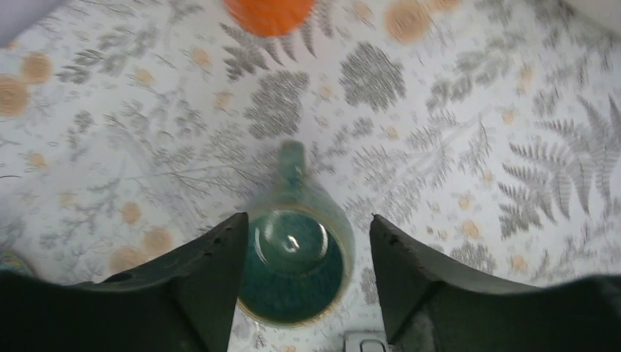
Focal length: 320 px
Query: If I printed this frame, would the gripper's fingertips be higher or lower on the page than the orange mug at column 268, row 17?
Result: The gripper's fingertips are lower in the frame.
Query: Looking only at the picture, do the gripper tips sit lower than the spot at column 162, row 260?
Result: No.
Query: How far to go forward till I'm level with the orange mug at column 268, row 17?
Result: The orange mug at column 268, row 17: 206 millimetres.
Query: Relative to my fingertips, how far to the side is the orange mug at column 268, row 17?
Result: From here, 37 millimetres left.
